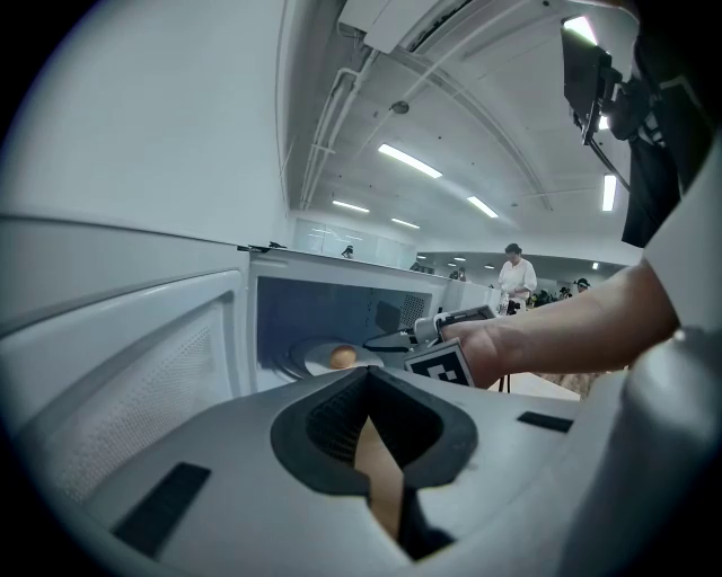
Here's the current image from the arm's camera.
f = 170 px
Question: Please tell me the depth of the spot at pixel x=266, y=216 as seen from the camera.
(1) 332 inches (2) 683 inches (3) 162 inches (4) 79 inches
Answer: 4

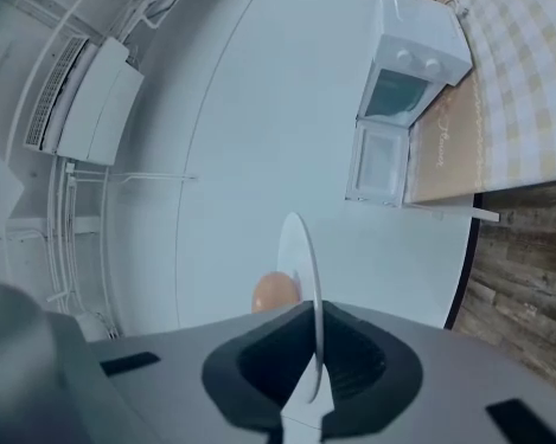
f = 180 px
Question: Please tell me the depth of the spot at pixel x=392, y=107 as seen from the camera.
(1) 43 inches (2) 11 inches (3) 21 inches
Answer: 3

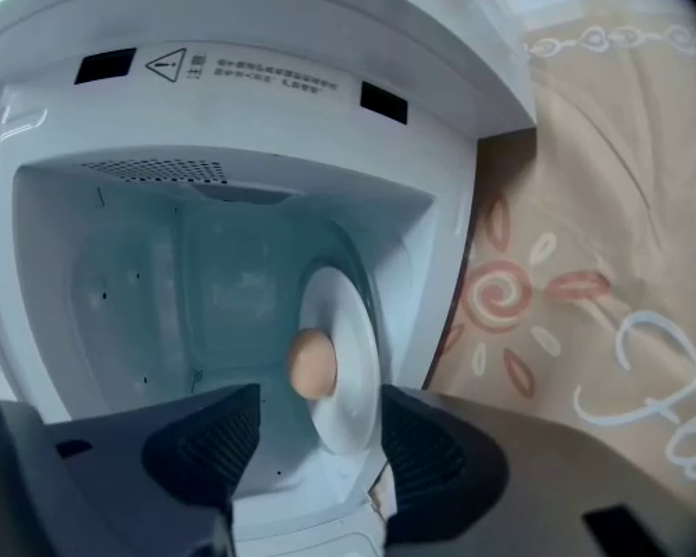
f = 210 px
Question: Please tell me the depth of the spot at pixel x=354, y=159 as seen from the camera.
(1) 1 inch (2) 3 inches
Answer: 2

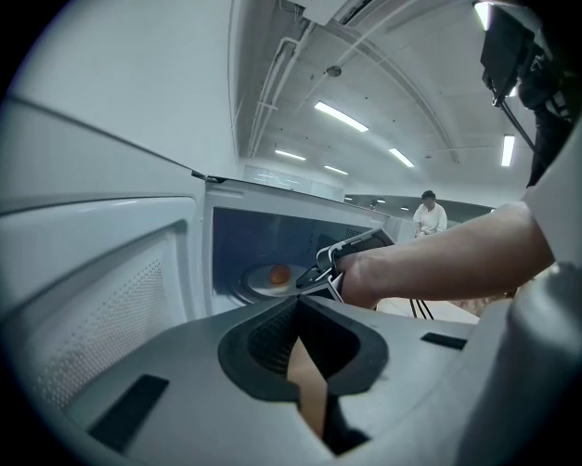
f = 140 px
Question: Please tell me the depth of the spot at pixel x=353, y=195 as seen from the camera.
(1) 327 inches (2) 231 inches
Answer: 2

